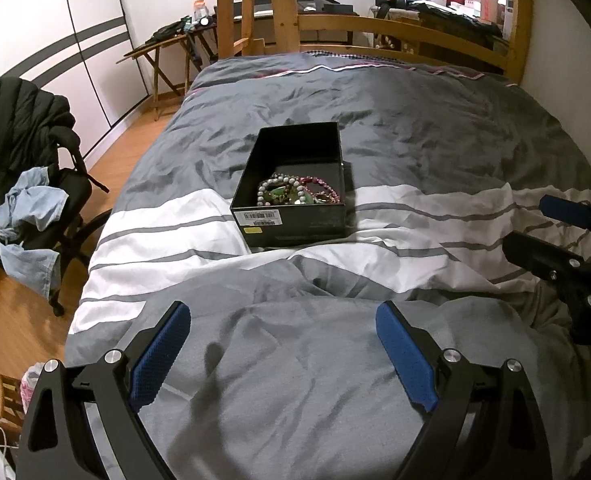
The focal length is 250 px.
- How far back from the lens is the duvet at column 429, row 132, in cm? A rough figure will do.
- Around 43 cm
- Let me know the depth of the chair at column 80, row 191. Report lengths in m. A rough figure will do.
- Around 0.65 m
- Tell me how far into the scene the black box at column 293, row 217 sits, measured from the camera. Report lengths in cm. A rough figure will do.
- Around 25 cm
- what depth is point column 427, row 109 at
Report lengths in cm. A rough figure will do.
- Around 47 cm
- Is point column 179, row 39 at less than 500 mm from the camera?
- No
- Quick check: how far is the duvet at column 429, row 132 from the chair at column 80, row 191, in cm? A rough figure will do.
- Around 109 cm
